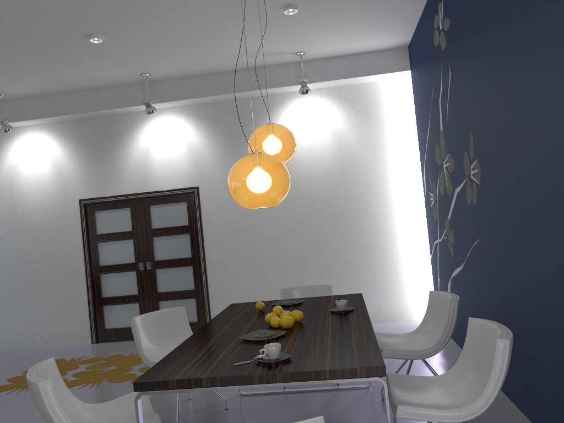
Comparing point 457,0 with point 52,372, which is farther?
point 457,0

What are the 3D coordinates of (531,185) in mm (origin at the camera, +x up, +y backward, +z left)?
(144, -2752, -1407)

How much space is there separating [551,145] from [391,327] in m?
4.09

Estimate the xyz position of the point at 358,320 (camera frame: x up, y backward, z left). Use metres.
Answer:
(-0.68, -3.02, -0.48)

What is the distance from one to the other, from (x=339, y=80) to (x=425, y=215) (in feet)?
6.88

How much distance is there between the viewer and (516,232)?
121 inches

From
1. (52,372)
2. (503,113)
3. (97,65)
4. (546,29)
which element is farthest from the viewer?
(97,65)

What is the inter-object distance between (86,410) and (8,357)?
15.3 feet

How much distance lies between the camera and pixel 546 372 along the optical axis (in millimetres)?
2809

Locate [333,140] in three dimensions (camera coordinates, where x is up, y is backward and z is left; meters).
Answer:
(0.96, -6.57, -0.69)

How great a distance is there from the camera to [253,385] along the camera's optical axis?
7.02 ft

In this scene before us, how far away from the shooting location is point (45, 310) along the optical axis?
7.01 meters

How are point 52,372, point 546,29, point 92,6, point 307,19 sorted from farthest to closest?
1. point 307,19
2. point 92,6
3. point 52,372
4. point 546,29

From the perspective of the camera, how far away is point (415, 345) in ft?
11.6

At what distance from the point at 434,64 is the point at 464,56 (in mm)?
1045

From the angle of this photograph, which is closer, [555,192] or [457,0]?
[555,192]

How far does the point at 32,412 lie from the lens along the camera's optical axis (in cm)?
427

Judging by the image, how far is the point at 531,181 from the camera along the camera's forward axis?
2.75 meters

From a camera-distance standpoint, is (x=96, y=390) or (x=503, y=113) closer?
(x=503, y=113)

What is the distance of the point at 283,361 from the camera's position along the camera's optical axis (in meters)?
2.29

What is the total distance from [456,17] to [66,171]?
5.53 metres

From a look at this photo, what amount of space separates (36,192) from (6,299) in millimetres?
1607

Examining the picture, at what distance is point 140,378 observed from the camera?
2.24 meters
